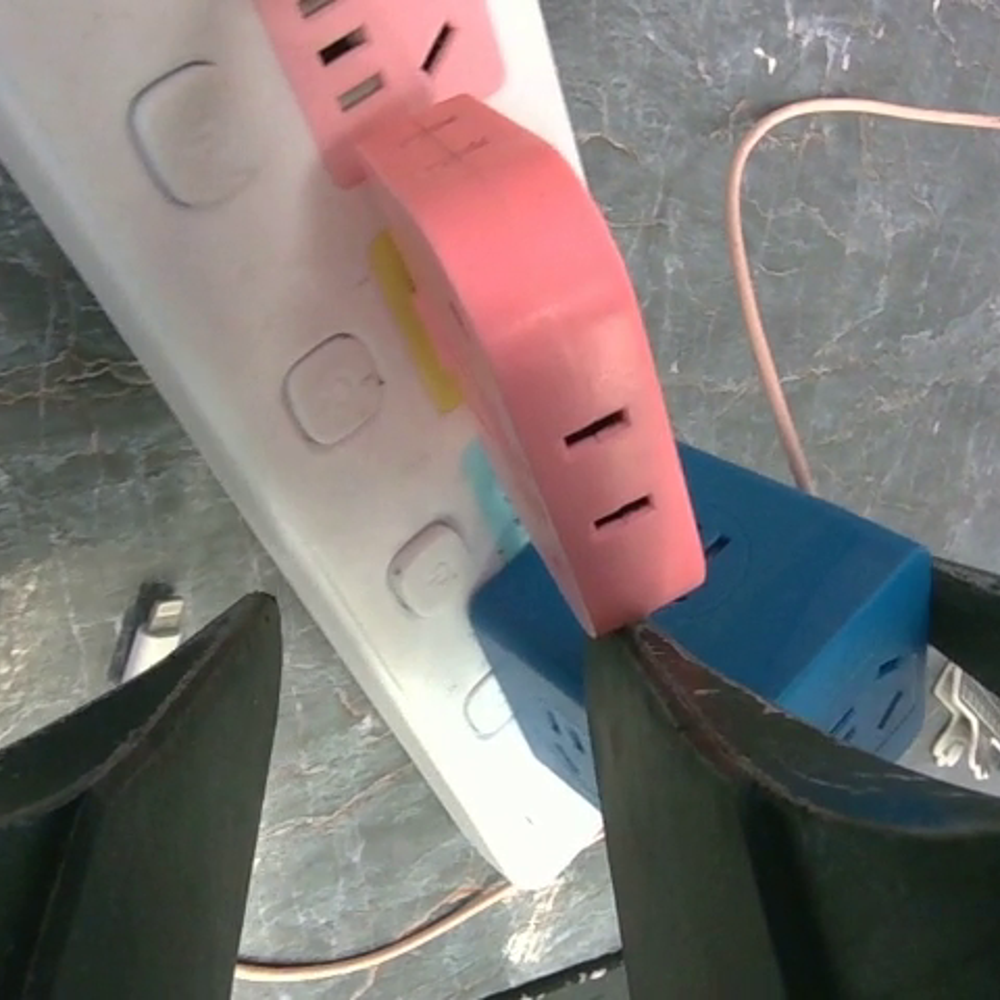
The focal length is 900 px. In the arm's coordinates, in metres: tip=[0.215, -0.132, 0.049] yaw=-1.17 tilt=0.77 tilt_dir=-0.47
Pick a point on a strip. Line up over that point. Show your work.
Strip: at (232, 273)
Spot straight below the gripper: (382, 583)
Offset right in the image ~ -0.023 m
Offset up in the image ~ 0.056 m
Image right, in the arm's axes = (cos(yaw), sin(yaw)) = (cos(-1.17), sin(-1.17)) = (0.390, -0.921)
Image up, in the arm's axes = (-sin(yaw), cos(yaw)) = (0.921, 0.390)
Move = offset right * image right + offset up * image up = -0.023 * (0.390, -0.921) + 0.056 * (0.921, 0.390) = (0.043, 0.043) m
Goal = tip + move = (0.215, -0.132) + (0.043, 0.043) = (0.258, -0.089) m
Length of the move = sqrt(0.043**2 + 0.043**2) = 0.061 m
Already lined up (within 0.02 m)? 0.061 >= 0.02, so no
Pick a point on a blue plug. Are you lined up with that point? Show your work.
Blue plug: at (773, 605)
Spot straight below the gripper: (382, 583)
Offset right in the image ~ 0.048 m
Offset up in the image ~ 0.000 m
Image right, in the arm's axes = (cos(yaw), sin(yaw)) = (cos(-1.17), sin(-1.17)) = (0.390, -0.921)
Image up, in the arm's axes = (-sin(yaw), cos(yaw)) = (0.921, 0.390)
Move = offset right * image right + offset up * image up = 0.048 * (0.390, -0.921) + 0.000 * (0.921, 0.390) = (0.019, -0.044) m
Goal = tip + move = (0.215, -0.132) + (0.019, -0.044) = (0.234, -0.176) m
Length of the move = sqrt(0.019**2 + (-0.044)**2) = 0.048 m
Lined up (within 0.02 m)? 0.048 >= 0.02, so no
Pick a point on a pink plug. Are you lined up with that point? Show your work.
Pink plug: at (521, 336)
Spot straight below the gripper: (382, 583)
Offset right in the image ~ -0.014 m (measured parallel to the ground, though from here the point appears right of the landing spot)
Offset up in the image ~ 0.056 m
Image right, in the arm's axes = (cos(yaw), sin(yaw)) = (cos(-1.17), sin(-1.17)) = (0.390, -0.921)
Image up, in the arm's axes = (-sin(yaw), cos(yaw)) = (0.921, 0.390)
Move = offset right * image right + offset up * image up = -0.014 * (0.390, -0.921) + 0.056 * (0.921, 0.390) = (0.046, 0.035) m
Goal = tip + move = (0.215, -0.132) + (0.046, 0.035) = (0.261, -0.097) m
Length of the move = sqrt(0.046**2 + 0.035**2) = 0.058 m
Lined up (within 0.02 m)? 0.058 >= 0.02, so no
